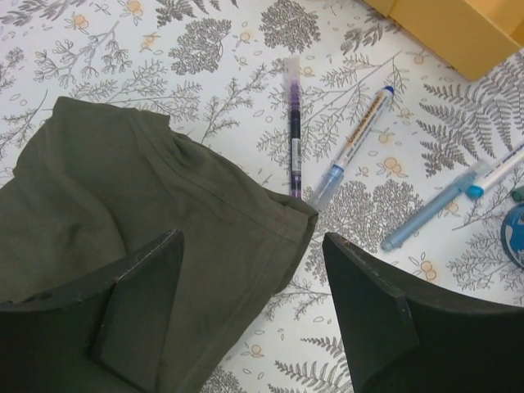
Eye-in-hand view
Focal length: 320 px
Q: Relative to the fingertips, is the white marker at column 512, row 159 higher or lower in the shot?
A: higher
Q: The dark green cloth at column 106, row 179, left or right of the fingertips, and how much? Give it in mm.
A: left 126
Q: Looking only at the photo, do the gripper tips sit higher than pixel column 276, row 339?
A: yes
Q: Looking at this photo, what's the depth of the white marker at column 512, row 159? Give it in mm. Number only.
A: 279
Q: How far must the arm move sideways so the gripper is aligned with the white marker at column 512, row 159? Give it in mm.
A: right 226
